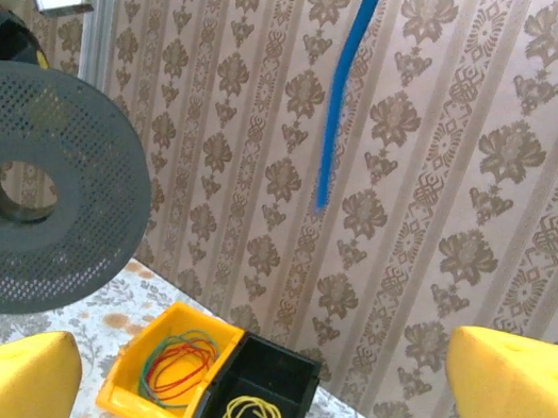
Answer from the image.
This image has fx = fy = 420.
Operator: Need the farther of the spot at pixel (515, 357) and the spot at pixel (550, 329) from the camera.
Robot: spot at pixel (550, 329)
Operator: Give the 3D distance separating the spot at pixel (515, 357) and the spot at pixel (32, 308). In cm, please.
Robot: 35.8
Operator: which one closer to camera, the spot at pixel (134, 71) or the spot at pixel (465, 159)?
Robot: spot at pixel (465, 159)
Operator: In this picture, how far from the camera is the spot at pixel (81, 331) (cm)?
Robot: 65.0
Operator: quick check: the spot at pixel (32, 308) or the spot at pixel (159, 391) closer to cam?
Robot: spot at pixel (32, 308)
